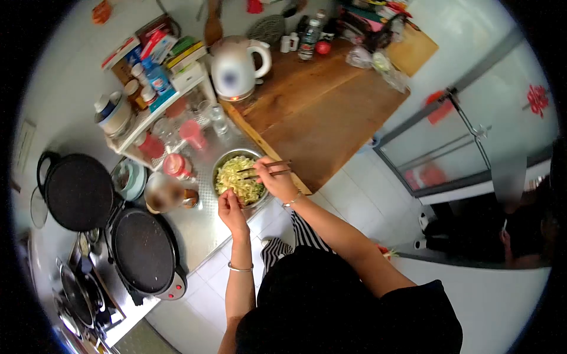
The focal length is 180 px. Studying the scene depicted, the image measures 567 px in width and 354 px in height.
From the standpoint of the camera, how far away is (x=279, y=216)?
4.297ft

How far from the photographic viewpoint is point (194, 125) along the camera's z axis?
547mm

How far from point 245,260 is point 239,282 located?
59 millimetres

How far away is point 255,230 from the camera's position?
50.85 inches

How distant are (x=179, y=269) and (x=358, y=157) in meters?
1.519

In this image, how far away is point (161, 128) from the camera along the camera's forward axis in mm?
550

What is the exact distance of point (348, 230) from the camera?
1.216ft

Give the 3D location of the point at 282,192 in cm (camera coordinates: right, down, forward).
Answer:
(-1.4, 2.4, 39.7)

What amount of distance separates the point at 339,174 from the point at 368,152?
367 millimetres

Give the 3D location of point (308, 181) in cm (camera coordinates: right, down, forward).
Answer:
(7.0, 0.1, 63.7)

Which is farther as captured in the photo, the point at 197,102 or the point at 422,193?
the point at 422,193

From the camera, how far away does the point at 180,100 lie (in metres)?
0.570

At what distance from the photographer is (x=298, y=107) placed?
668mm

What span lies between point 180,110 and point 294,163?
50.7 cm

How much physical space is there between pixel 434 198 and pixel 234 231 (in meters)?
1.863

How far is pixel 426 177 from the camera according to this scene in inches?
51.17

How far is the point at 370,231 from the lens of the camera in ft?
4.991

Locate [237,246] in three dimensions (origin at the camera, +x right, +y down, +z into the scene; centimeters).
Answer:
(-12.0, 15.3, 39.4)

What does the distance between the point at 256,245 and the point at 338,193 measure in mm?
801
